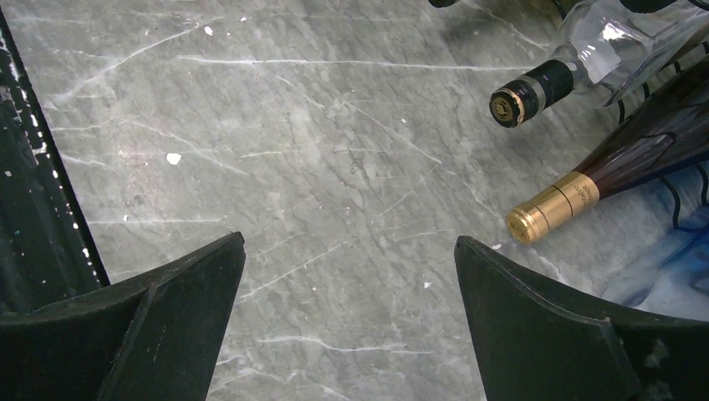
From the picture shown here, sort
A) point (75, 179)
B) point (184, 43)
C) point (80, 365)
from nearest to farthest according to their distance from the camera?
point (80, 365), point (75, 179), point (184, 43)

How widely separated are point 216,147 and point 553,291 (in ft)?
0.837

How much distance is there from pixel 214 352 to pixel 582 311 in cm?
11.1

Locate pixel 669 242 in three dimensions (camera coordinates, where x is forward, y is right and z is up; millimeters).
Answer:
(314, 270, -38)

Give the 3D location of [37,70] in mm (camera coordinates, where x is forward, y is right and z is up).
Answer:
(267, -241, 95)

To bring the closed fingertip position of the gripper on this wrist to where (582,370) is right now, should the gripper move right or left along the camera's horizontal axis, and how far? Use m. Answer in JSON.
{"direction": "right", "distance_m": 0.045}

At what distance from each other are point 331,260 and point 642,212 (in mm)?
280

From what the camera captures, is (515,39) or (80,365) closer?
(80,365)

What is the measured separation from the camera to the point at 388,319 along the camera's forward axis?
28.0 centimetres

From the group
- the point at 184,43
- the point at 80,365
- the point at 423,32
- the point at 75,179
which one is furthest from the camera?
the point at 423,32

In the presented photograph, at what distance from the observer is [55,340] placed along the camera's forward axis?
5.9 centimetres

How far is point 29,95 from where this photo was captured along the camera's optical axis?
265 millimetres

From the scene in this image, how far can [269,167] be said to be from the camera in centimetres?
28.2

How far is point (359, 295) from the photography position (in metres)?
0.279

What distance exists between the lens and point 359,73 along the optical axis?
0.301m

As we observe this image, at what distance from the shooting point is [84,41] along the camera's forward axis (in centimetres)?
27.4

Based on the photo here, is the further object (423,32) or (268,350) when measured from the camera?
(423,32)

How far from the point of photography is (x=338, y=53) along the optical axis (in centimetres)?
30.0

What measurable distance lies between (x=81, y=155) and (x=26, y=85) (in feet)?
0.217

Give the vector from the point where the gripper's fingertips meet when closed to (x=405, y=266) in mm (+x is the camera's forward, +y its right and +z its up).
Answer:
(137, 40, -35)

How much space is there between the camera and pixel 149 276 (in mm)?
99

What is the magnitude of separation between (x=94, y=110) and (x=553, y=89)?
1.087ft

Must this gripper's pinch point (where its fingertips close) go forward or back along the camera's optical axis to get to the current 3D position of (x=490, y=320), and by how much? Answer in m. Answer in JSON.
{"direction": "back", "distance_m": 0.040}

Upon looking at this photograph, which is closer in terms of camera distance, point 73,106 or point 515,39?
point 73,106

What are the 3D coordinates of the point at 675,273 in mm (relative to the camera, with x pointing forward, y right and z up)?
(238, 209, -50)

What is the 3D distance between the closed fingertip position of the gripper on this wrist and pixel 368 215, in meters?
0.139

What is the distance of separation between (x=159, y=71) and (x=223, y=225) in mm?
131
